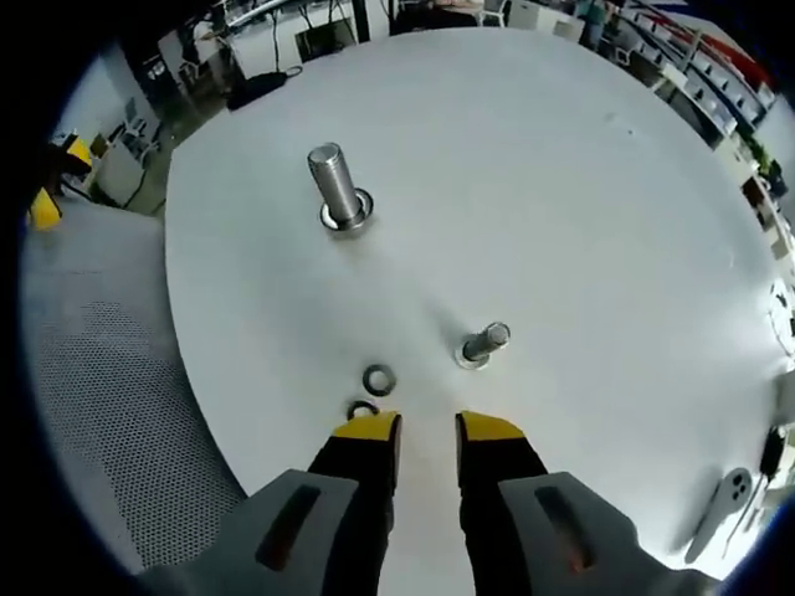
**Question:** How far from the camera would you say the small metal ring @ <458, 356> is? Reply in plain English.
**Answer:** The camera is 5.8in from the small metal ring @ <458, 356>.

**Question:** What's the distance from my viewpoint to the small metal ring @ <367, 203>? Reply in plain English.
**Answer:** Its depth is about 6.4in.

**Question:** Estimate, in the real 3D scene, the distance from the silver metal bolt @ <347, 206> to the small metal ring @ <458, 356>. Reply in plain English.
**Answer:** Best guess: 4.3in.

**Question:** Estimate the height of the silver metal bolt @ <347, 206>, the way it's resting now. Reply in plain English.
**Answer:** Its top is 2.6in up.

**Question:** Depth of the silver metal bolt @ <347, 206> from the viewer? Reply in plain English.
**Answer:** Estimated at 5.8in.

